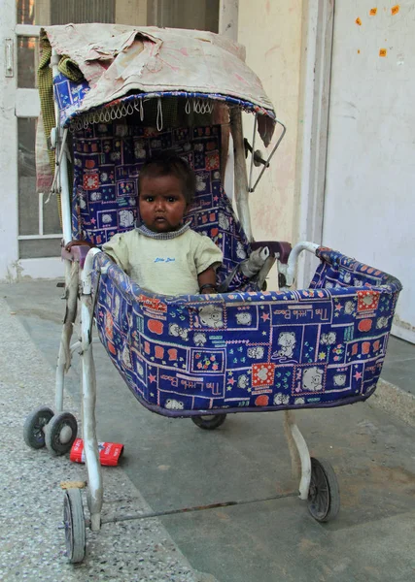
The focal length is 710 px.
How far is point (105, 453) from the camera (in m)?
3.18
